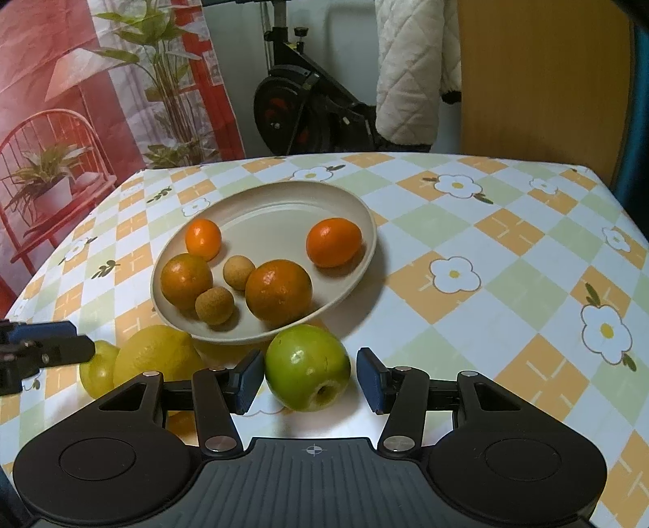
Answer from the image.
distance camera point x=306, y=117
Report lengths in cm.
111.1 centimetres.
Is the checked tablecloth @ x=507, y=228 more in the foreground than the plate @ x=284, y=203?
Yes.
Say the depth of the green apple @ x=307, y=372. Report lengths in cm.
12.6 centimetres.
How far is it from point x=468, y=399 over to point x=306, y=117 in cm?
126.3 centimetres.
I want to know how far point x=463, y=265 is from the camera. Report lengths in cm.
22.2 centimetres.
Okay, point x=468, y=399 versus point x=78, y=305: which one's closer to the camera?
Point x=468, y=399.
